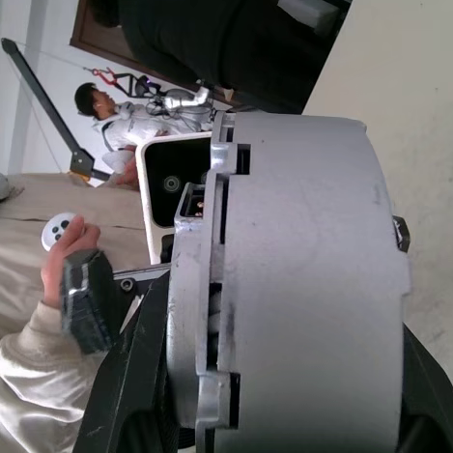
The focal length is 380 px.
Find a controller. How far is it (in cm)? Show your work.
Position in the image: (58, 223)
Endpoints: (42, 245), (66, 212)
Apparent span = √((66 - 42)² + (245 - 212)²) = 41 px
Physical span ≈ 5.9 cm
Depth = focal length · physical span / apparent span = 380 · 5.9 / 41 = 54.7 cm
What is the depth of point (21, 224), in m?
0.68
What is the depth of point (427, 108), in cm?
33.0
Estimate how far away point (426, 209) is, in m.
0.29
